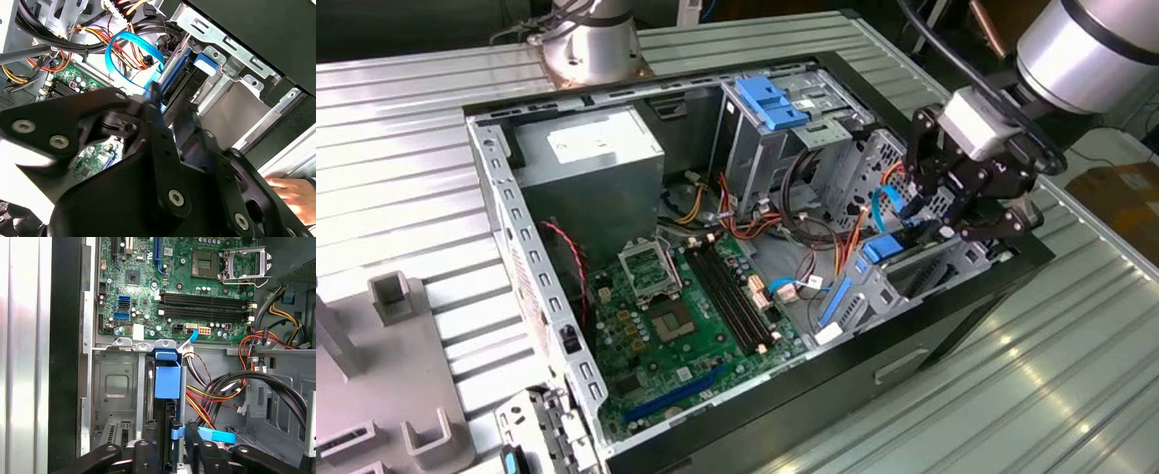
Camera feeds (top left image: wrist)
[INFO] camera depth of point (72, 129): 7.4 cm
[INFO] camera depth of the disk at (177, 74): 15.4 cm
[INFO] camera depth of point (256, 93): 14.9 cm
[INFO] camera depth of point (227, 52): 12.6 cm
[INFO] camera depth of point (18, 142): 6.0 cm
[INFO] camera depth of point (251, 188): 9.9 cm
